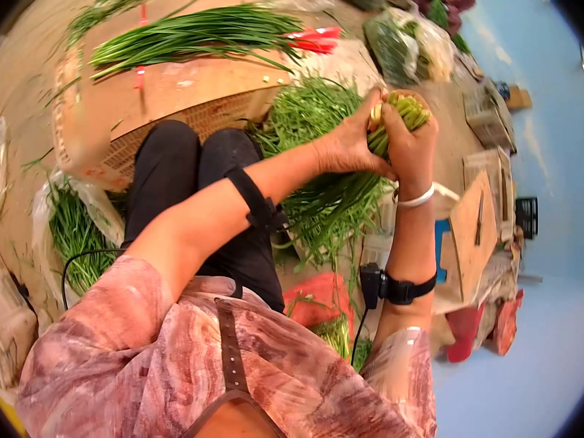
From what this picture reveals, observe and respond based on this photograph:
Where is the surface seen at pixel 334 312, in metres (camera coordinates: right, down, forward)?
(0.192, 0.414, 0.926)

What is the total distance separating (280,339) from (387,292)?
6.80 inches

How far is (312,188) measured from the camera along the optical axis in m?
0.439

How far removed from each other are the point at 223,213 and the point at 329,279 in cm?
76.5

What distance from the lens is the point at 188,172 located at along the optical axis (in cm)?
36.6

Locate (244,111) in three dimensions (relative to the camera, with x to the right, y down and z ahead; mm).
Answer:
(-133, -304, 569)

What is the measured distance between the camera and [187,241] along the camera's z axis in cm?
21.3

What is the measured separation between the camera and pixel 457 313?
1064 mm

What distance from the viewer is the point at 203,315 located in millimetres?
192

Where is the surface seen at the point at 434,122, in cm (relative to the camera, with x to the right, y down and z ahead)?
(16.4, -11.1, 20.0)

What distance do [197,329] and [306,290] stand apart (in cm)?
75.0

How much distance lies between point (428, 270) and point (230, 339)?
10.10 inches

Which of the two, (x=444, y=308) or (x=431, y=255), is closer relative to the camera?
(x=431, y=255)

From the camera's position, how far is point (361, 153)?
0.861ft

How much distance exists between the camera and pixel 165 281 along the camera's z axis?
0.558 ft

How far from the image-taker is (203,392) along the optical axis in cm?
11.3

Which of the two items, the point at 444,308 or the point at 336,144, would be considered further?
the point at 444,308

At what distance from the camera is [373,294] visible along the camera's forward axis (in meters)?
0.306

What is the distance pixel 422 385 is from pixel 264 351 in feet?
0.587

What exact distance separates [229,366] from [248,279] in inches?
8.91

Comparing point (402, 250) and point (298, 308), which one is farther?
point (298, 308)
